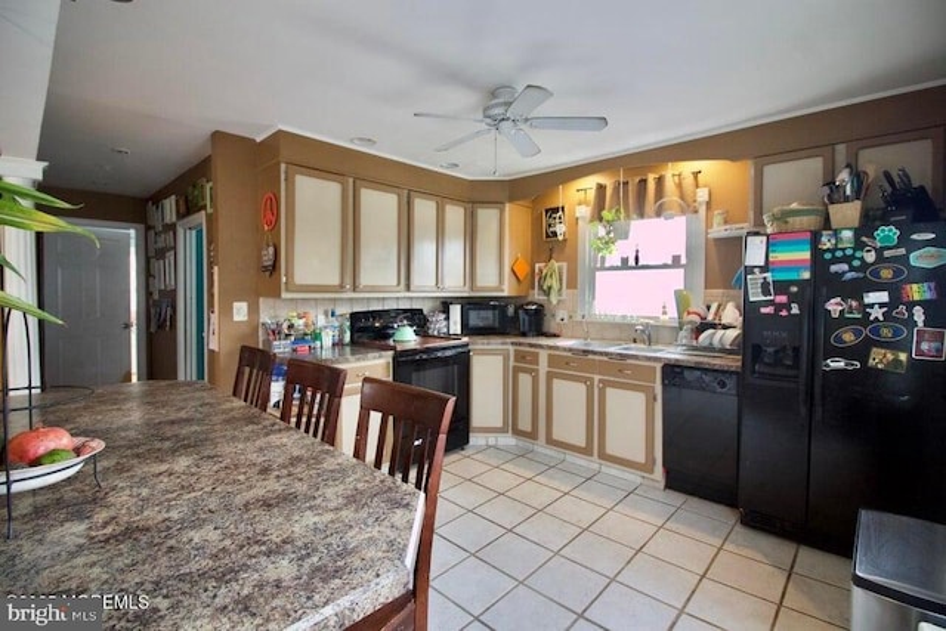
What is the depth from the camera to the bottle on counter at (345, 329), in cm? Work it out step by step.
Edge pixels: (344, 314), (344, 345)
True size parallel to the image plane ≈ 25.2 cm
Size in pixels = 345 - 314 = 31 px
Focal length ≈ 450 px
Distance = focal length × true size / size in pixels = 450 × 25.2 / 31 = 365.8 cm
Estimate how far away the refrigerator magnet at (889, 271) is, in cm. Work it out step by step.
Edge pixels: (865, 272), (907, 272)
True size parallel to the image plane ≈ 19.9 cm
Size in pixels = 907 - 865 = 42 px
Distance = focal length × true size / size in pixels = 450 × 19.9 / 42 = 213.2 cm
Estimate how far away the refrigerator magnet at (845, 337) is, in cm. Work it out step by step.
Edge pixels: (830, 341), (865, 331)
True size parallel to the image plane ≈ 18.1 cm
Size in pixels = √((865 - 830)² + (341 - 331)²) = 36 px
Distance = focal length × true size / size in pixels = 450 × 18.1 / 36 = 226.3 cm
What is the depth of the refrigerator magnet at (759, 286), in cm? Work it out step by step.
Edge pixels: (744, 287), (773, 287)
True size parallel to the image plane ≈ 16.2 cm
Size in pixels = 773 - 744 = 29 px
Distance = focal length × true size / size in pixels = 450 × 16.2 / 29 = 251.4 cm
